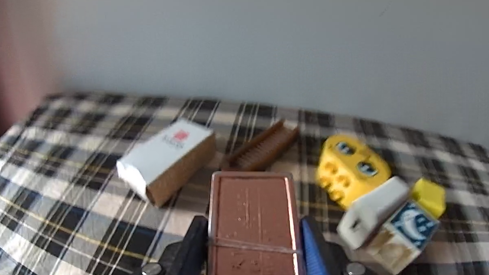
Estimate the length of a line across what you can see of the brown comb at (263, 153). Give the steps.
True size ≈ 2.9 cm
Edges: (252, 138), (271, 164)
Size in the image = √((271 - 252)² + (164 - 138)²) = 32 px
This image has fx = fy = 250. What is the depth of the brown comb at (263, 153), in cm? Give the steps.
Distance = focal length × true size / size in the image = 250 × 2.9 / 32 = 22.7 cm
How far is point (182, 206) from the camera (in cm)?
17.8
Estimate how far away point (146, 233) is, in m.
0.157
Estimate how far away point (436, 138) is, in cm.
27.8
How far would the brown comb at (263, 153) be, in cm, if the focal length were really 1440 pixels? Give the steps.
Distance = focal length × true size / size in the image = 1440 × 2.9 / 32 = 130.5 cm
